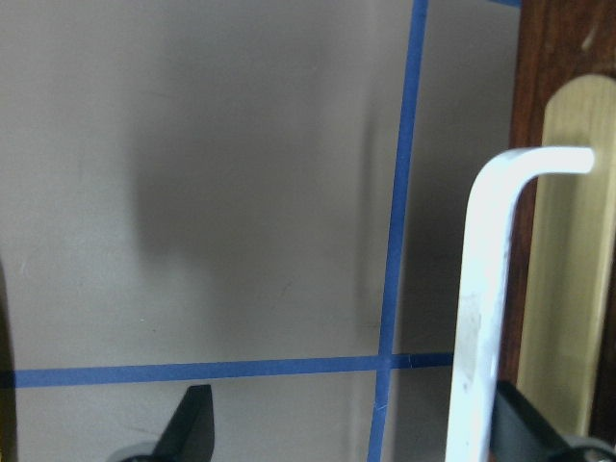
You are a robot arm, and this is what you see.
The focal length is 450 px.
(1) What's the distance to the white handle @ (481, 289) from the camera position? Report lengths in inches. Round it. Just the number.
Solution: 5
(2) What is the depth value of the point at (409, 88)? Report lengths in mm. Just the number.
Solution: 275
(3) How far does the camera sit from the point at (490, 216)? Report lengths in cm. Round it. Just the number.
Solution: 13
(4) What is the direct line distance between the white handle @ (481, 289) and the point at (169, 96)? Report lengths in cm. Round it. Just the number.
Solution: 19
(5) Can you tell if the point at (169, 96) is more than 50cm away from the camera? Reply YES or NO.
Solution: NO
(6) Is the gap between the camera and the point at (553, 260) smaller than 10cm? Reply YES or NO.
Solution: NO
